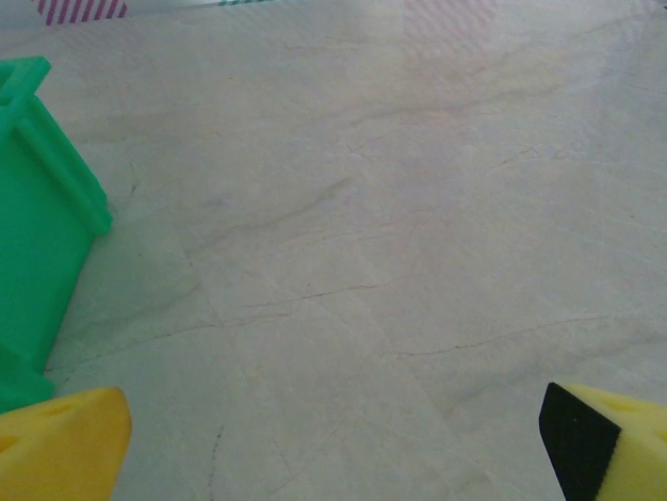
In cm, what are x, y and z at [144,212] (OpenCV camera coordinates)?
(-10.3, -2.1, 22.7)

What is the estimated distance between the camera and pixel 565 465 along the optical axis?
0.086 meters

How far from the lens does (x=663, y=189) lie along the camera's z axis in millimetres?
206

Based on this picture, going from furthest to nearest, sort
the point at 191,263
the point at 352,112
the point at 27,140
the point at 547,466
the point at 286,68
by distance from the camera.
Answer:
the point at 286,68
the point at 352,112
the point at 191,263
the point at 27,140
the point at 547,466

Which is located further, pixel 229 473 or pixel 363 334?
pixel 363 334

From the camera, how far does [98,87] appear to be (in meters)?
0.314

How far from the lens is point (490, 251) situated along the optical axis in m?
0.192

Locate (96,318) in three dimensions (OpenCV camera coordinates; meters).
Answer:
(-0.107, 0.031, 0.187)

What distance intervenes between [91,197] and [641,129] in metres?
0.296

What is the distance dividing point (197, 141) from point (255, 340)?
0.147 m

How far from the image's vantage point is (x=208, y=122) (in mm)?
272

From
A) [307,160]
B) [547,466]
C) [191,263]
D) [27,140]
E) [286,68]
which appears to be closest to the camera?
[547,466]

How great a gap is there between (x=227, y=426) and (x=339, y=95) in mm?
214

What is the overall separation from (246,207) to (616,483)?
18.9cm

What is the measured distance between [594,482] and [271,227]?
16.6cm

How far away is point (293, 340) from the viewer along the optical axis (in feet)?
0.568

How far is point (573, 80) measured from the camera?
0.267 meters

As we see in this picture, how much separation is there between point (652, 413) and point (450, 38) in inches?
11.96

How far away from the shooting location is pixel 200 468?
14.6cm

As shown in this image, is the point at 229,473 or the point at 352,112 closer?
the point at 229,473

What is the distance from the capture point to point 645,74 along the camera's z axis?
0.869 ft

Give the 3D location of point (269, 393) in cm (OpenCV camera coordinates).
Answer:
(-2.5, 5.5, 16.0)

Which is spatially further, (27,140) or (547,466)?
(27,140)
